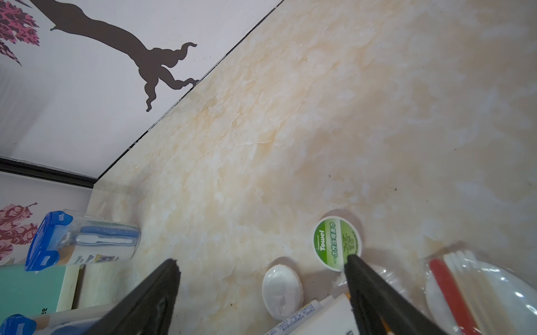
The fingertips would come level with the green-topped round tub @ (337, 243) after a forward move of 7.3 cm.
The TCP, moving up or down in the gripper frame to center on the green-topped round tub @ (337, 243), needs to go 6.6 cm down.
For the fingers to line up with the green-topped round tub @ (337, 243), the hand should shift 7.5 cm right.
